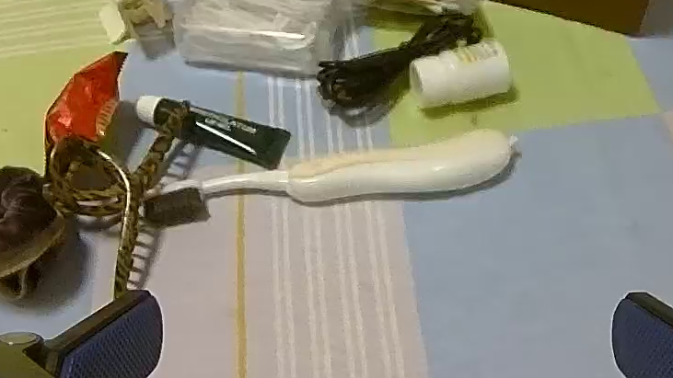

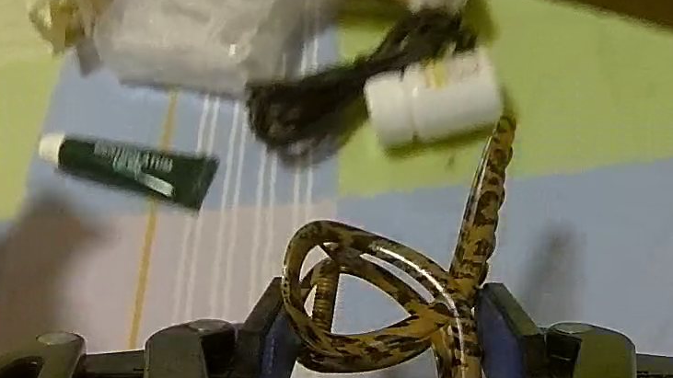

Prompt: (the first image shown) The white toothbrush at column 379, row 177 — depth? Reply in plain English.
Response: Somewhere near 31.8 cm.

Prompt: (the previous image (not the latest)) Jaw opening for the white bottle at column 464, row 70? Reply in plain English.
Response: About 2.9 cm across.

